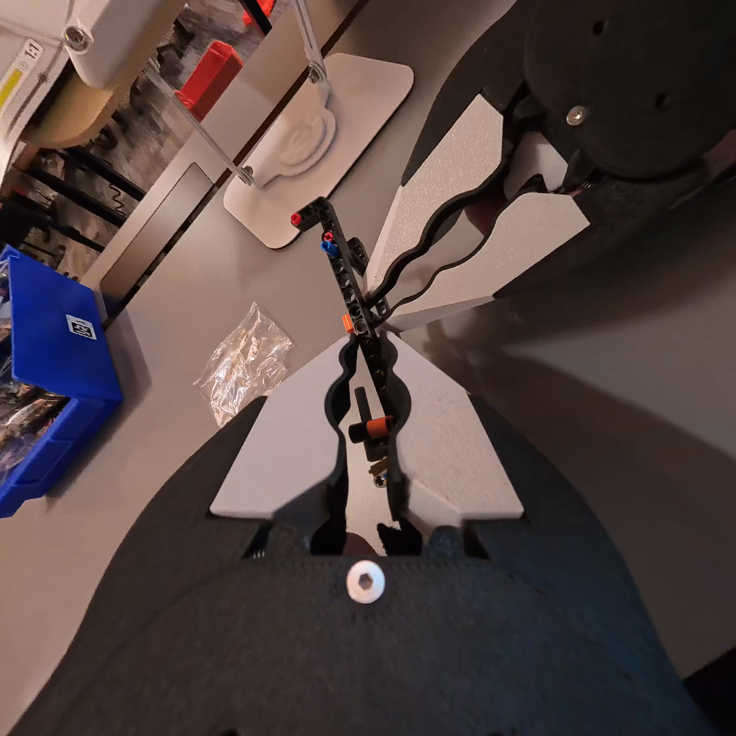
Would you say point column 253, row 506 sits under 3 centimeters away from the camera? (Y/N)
N
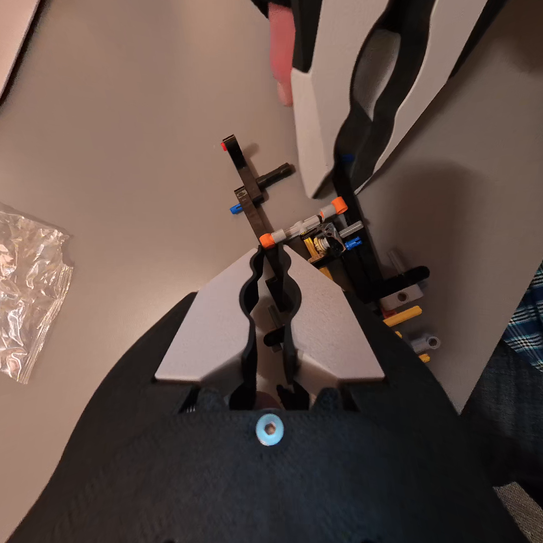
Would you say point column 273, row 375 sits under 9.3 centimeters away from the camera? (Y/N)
N
